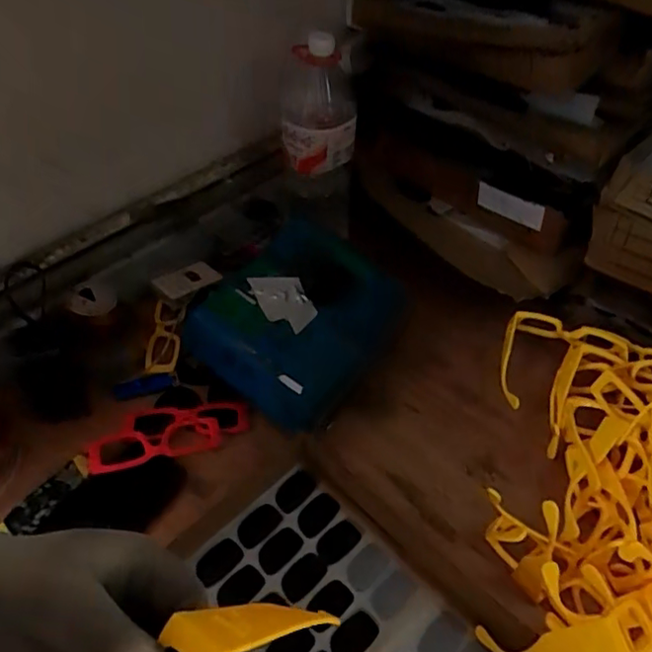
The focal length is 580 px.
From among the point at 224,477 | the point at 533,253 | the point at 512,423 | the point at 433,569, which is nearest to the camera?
the point at 433,569

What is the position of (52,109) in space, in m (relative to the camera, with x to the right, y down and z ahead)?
(-0.283, -0.225, 0.604)

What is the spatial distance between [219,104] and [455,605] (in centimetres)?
81.4

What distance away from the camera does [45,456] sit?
2.248 feet

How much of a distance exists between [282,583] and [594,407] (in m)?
0.414

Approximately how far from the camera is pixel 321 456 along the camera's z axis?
67.0cm

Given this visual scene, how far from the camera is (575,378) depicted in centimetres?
75.1

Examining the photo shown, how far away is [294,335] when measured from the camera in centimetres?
68.6

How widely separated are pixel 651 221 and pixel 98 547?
67.4 centimetres

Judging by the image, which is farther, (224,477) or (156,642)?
(224,477)

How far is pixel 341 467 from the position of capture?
2.189 ft

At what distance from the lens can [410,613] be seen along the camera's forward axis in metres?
0.584

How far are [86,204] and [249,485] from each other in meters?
0.386

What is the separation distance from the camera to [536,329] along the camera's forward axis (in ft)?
2.619

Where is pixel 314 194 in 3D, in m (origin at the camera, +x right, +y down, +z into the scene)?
(-0.017, -0.192, 0.849)

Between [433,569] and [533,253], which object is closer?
[433,569]

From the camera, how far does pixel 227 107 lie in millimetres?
950

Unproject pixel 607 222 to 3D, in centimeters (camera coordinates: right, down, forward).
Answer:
(35.1, -12.9, 72.8)

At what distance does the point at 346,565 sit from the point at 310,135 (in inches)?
20.27

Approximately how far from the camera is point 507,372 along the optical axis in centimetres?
78.7

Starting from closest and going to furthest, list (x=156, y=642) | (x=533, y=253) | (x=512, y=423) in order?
(x=156, y=642), (x=512, y=423), (x=533, y=253)

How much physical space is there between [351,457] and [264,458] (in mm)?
101
